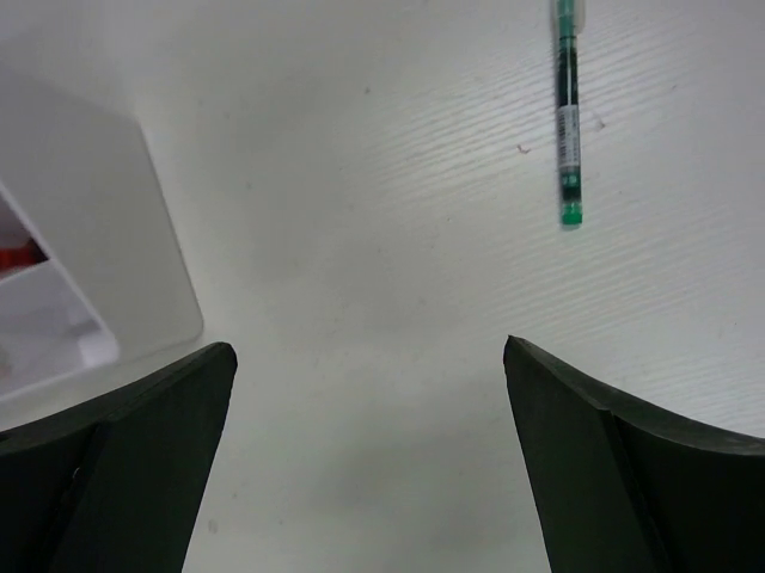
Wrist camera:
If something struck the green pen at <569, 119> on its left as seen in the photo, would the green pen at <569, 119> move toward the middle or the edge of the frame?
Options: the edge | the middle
the edge
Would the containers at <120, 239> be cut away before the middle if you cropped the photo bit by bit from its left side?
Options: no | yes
yes
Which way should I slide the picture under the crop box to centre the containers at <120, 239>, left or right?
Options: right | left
right
